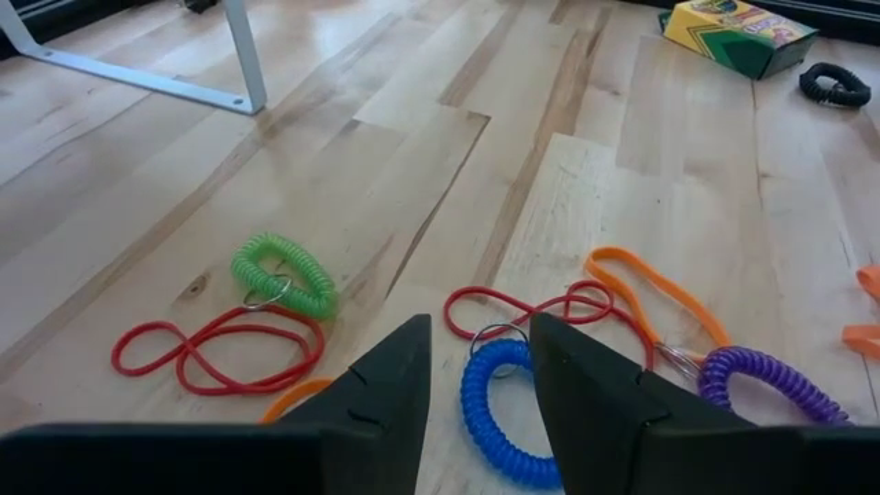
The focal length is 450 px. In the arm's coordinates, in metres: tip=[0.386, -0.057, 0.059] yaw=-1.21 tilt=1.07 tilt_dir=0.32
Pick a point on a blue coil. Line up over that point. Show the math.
Blue coil: pixel (532, 469)
Going straight down, the gripper lands at: (458, 437)
Error right in the picture ≈ 0.025 m
Error up in the picture ≈ -0.014 m
Picture right, in the arm's axes = (cos(yaw), sin(yaw)) = (cos(-1.21), sin(-1.21)) = (0.353, -0.936)
Picture up, in the arm's axes = (-sin(yaw), cos(yaw)) = (0.936, 0.353)
Move = error right × picture right + error up × picture up = 0.025 × (0.353, -0.936) + (-0.014) × (0.936, 0.353) = (-0.004, -0.028) m
Goal = tip + move = (0.386, -0.057) + (-0.004, -0.028) = (0.382, -0.085) m
Distance to move = √((-0.004)² + (-0.028)²) = 0.028 m
Lined up before moving (within 0.02 m)? 0.028 ≥ 0.02, so no
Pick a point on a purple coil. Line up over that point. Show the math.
Purple coil: pixel (729, 359)
Going straight down, the gripper lands at: (458, 437)
Error right in the picture ≈ 0.110 m
Error up in the picture ≈ 0.027 m
Picture right, in the arm's axes = (cos(yaw), sin(yaw)) = (cos(-1.21), sin(-1.21)) = (0.353, -0.936)
Picture up, in the arm's axes = (-sin(yaw), cos(yaw)) = (0.936, 0.353)
Move = error right × picture right + error up × picture up = 0.110 × (0.353, -0.936) + 0.027 × (0.936, 0.353) = (0.064, -0.093) m
Goal = tip + move = (0.386, -0.057) + (0.064, -0.093) = (0.450, -0.150) m
Distance to move = √(0.064² + (-0.093)²) = 0.113 m
Lined up before moving (within 0.02 m)? 0.113 ≥ 0.02, so no
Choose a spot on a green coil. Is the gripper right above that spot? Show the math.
Green coil: pixel (312, 301)
Going straight down, the gripper lands at: (458, 437)
Error right in the picture ≈ -0.064 m
Error up in the picture ≈ 0.056 m
Picture right, in the arm's axes = (cos(yaw), sin(yaw)) = (cos(-1.21), sin(-1.21)) = (0.353, -0.936)
Picture up, in the arm's axes = (-sin(yaw), cos(yaw)) = (0.936, 0.353)
Move = error right × picture right + error up × picture up = -0.064 × (0.353, -0.936) + 0.056 × (0.936, 0.353) = (0.030, 0.080) m
Goal = tip + move = (0.386, -0.057) + (0.030, 0.080) = (0.416, 0.023) m
Distance to move = √(0.030² + 0.080²) = 0.085 m
Lined up (within 0.02 m)? 0.085 ≥ 0.02, so no
